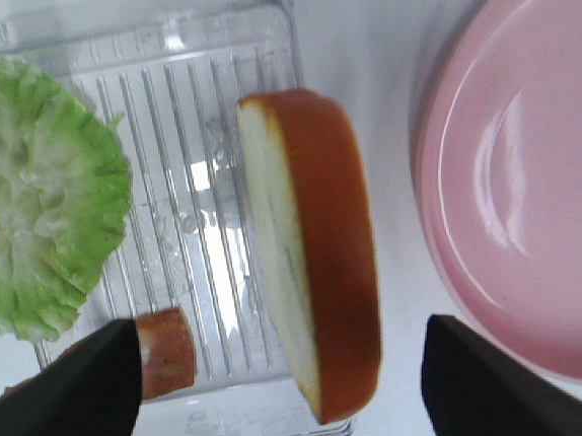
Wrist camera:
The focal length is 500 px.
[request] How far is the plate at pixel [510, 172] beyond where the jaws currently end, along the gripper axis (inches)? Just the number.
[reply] 5.5
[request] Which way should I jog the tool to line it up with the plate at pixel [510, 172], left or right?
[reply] right
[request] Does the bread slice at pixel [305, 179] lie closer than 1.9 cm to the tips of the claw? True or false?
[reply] false
